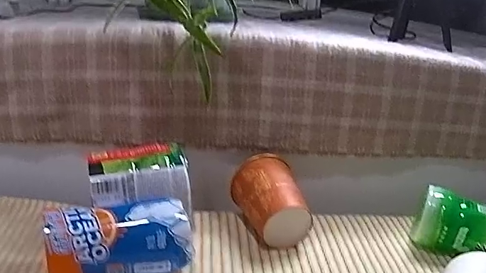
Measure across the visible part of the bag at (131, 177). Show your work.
Physical span: about 9.5 cm
Edges: (88, 177), (189, 177)
Apparent span = 189 - 88 = 101 px
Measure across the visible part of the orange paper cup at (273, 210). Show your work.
Physical span: about 10.4 cm
Edges: (248, 158), (292, 247)
Apparent span = sqrt((292 - 248)^2 + (247 - 158)^2) = 99 px
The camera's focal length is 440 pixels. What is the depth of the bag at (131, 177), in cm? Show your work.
Distance from the camera = focal length * physical span / apparent span = 440 * 9.5 / 101 = 41.4 cm
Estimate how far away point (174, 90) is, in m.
0.47
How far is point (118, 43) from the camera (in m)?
0.45
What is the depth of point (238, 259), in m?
0.41
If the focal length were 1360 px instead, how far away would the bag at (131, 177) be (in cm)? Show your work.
Distance from the camera = focal length * physical span / apparent span = 1360 * 9.5 / 101 = 127.9 cm
